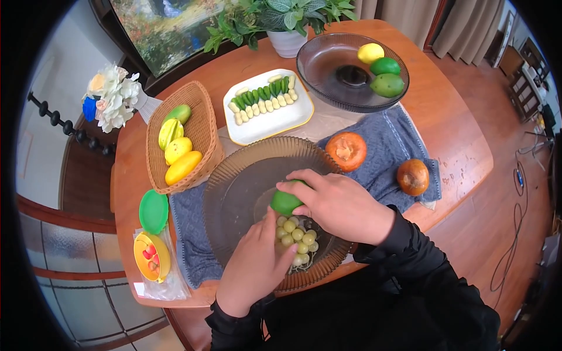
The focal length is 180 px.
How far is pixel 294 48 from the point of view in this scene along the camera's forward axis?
42.5 cm

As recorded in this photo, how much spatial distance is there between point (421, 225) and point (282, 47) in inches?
23.16

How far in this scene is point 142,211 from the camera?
37.5cm

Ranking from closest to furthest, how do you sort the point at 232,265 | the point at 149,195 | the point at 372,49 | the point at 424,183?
the point at 232,265
the point at 424,183
the point at 372,49
the point at 149,195

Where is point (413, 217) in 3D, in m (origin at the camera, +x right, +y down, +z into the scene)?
(0.266, 0.097, 0.325)

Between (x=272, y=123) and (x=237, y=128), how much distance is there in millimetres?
84

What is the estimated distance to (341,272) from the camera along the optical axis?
0.32m

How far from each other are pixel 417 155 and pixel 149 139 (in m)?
0.69

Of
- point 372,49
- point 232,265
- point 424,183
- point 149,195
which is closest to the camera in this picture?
point 232,265

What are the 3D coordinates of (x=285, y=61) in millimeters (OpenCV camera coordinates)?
(-23, -347, 485)

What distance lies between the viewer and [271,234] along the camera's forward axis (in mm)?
266

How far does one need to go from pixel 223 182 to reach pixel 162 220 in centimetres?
23.8

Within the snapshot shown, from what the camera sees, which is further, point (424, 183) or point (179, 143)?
point (179, 143)

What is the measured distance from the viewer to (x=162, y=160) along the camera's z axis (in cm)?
39.3

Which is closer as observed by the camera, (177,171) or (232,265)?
(232,265)

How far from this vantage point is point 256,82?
429mm

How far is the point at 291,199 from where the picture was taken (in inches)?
10.97

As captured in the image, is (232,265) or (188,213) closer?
(232,265)

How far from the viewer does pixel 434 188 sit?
1.059 feet

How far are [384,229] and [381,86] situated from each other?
0.27 m

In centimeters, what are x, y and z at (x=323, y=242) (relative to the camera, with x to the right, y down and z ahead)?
(5.6, 12.3, 30.3)

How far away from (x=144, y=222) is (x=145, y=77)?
2.306 feet

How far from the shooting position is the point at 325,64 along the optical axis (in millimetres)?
367
